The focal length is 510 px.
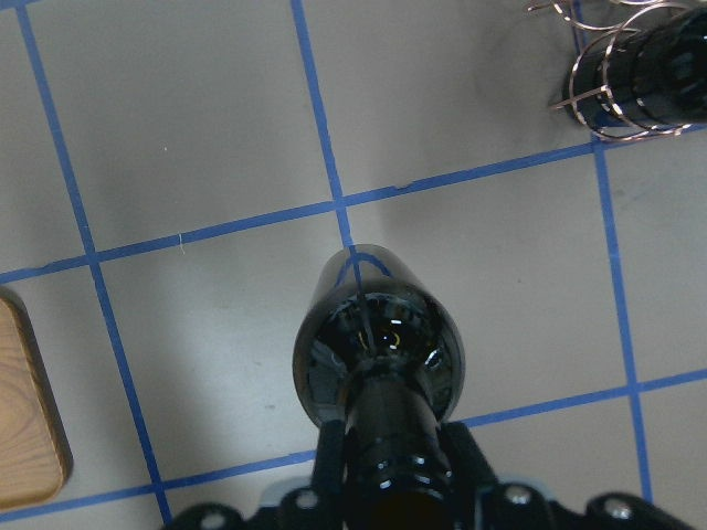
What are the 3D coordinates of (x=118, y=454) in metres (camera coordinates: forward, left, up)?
(0.517, 0.245, -0.196)

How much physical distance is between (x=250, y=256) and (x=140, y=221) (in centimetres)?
10.8

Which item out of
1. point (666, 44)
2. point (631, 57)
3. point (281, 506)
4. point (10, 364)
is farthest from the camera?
point (10, 364)

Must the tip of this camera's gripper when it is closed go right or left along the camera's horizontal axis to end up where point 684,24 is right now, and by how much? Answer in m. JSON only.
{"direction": "right", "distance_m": 0.187}

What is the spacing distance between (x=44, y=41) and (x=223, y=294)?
0.920 feet

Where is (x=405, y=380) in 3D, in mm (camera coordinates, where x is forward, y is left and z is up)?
(169, -15, -39)

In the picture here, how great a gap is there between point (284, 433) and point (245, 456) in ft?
0.15

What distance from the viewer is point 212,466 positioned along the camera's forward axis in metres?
0.52

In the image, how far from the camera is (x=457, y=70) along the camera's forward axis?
0.46 metres

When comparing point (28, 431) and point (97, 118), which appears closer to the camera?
point (97, 118)

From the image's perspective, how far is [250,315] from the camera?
0.49 metres

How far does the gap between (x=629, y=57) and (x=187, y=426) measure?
49.7cm

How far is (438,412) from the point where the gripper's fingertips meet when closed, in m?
0.04

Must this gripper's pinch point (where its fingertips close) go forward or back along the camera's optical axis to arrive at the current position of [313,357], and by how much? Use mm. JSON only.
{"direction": "forward", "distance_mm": 42}

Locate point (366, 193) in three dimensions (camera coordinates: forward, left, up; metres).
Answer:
(0.477, -0.006, 0.063)

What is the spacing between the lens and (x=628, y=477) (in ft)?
1.69

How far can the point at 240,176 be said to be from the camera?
0.48 m

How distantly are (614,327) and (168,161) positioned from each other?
45.4 centimetres

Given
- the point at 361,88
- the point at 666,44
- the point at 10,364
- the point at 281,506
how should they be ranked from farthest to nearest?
1. the point at 10,364
2. the point at 361,88
3. the point at 666,44
4. the point at 281,506

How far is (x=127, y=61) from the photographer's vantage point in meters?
0.46

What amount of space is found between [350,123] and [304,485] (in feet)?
1.29

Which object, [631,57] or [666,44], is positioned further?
[631,57]

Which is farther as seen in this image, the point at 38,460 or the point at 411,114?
the point at 38,460

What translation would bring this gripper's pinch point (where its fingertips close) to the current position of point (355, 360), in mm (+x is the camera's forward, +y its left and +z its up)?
(30, 13, 23)

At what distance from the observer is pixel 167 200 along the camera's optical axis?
48.0 centimetres

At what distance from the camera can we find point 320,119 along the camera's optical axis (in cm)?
46.8

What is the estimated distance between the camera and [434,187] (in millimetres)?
476
